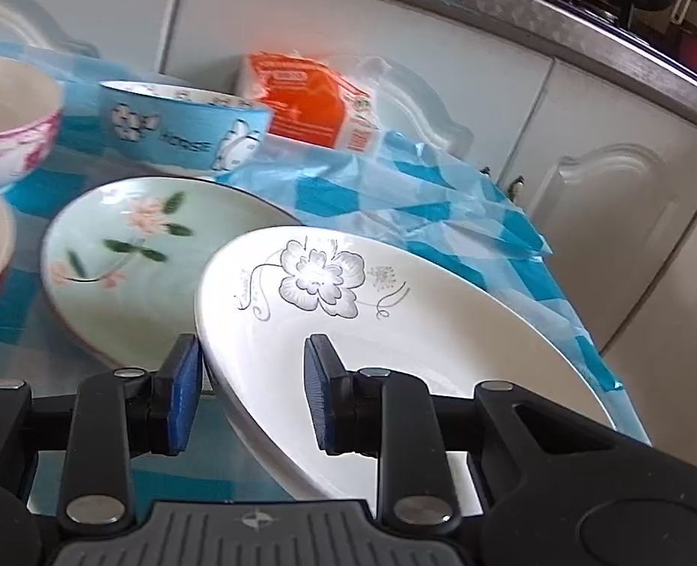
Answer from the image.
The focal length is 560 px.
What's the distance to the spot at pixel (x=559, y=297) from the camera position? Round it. 46cm
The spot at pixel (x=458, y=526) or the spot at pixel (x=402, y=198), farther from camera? the spot at pixel (x=402, y=198)
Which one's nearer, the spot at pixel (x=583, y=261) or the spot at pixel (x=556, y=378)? the spot at pixel (x=556, y=378)
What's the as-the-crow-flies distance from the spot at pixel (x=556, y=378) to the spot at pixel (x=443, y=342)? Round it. 5cm
